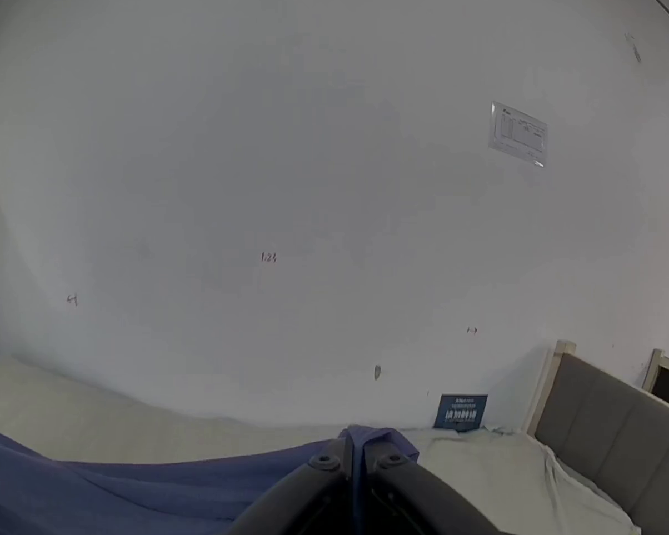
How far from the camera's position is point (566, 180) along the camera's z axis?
0.859 metres

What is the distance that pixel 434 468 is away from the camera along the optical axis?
65.5cm

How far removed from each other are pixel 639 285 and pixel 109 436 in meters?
1.929

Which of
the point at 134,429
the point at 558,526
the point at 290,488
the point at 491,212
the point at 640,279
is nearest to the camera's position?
the point at 290,488

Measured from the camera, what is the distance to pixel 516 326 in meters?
0.889

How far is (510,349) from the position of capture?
89.6cm

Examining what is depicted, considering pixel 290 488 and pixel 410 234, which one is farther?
pixel 410 234

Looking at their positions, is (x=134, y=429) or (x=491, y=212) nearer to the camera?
(x=134, y=429)

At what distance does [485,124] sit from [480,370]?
2.529ft

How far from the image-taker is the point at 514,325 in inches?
34.99

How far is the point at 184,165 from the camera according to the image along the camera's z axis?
77.7 centimetres

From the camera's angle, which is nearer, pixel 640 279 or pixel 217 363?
pixel 217 363

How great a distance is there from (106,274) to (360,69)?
0.923 metres

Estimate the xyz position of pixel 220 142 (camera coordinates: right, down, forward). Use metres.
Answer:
(-0.306, -0.336, 0.779)

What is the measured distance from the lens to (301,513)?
0.190ft

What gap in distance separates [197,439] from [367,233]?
69.2 centimetres

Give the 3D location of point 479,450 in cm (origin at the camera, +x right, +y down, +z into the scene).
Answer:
(40.7, 51.2, 72.7)

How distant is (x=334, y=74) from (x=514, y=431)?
121.5 centimetres

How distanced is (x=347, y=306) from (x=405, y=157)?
437mm

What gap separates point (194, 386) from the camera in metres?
0.828

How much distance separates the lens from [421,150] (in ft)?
2.687

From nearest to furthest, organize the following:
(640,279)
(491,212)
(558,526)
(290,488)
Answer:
1. (290,488)
2. (558,526)
3. (491,212)
4. (640,279)

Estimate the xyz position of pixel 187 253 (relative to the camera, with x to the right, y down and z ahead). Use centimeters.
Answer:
(-39.6, -4.6, 80.1)
